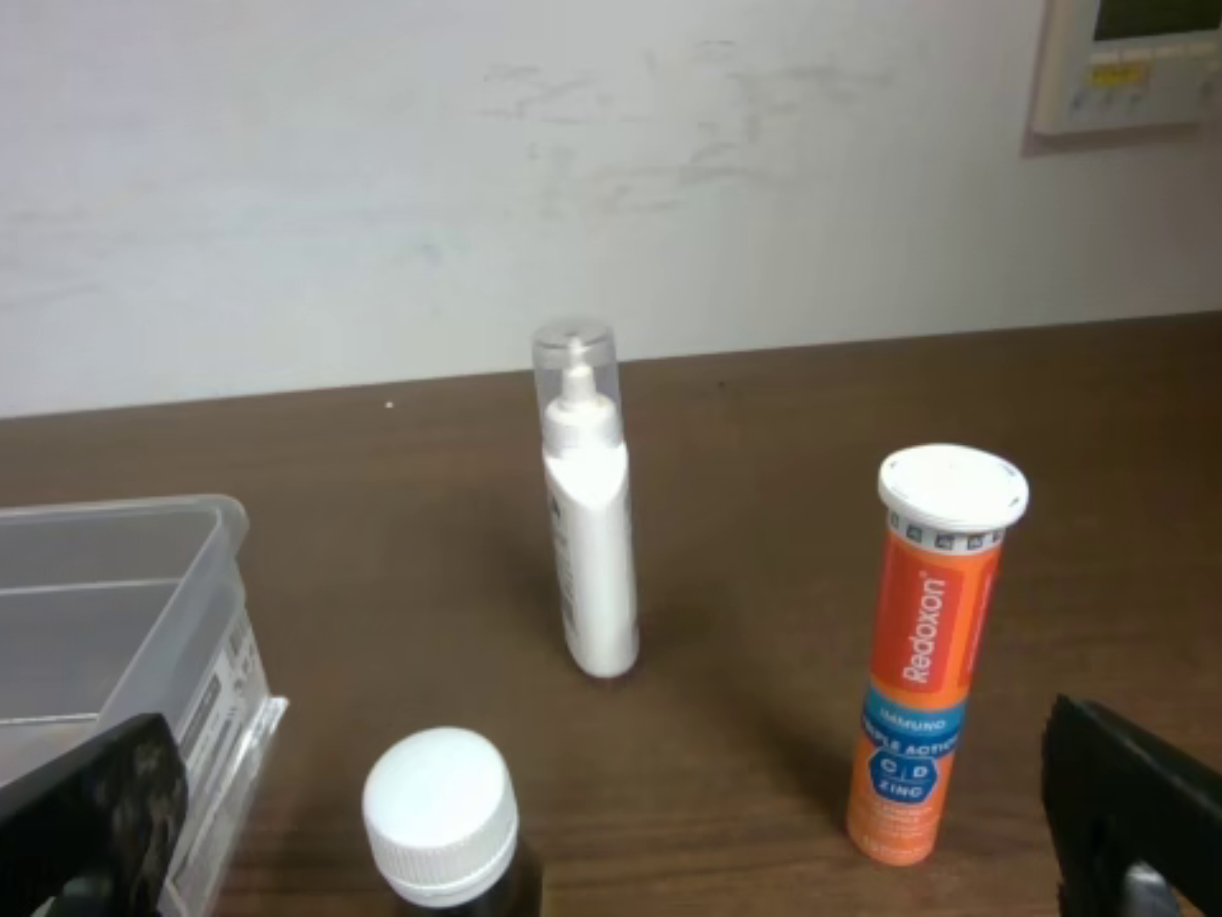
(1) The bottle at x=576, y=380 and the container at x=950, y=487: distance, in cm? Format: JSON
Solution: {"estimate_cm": 13.5}
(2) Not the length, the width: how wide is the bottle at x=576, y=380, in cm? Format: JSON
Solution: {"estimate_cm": 2.8}
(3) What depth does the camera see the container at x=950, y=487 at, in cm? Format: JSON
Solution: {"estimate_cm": 20.3}
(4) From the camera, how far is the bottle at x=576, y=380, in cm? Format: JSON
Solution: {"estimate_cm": 29.5}
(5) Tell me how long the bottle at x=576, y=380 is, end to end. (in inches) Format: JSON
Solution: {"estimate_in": 5.7}
